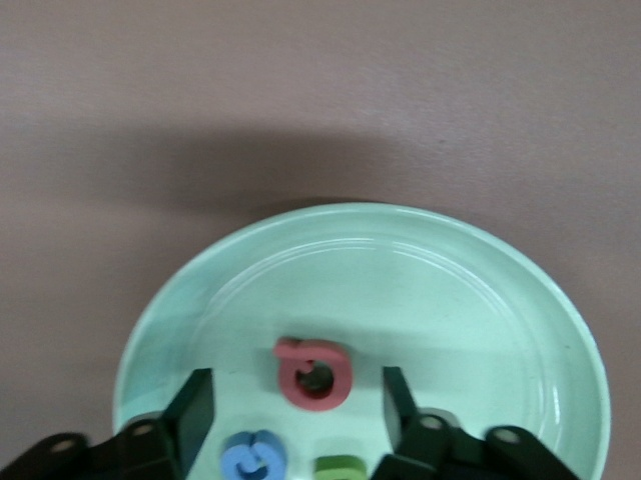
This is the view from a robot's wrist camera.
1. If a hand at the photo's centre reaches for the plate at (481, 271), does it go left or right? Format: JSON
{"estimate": "right"}
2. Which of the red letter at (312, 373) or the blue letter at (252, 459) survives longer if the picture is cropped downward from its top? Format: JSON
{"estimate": "the blue letter"}
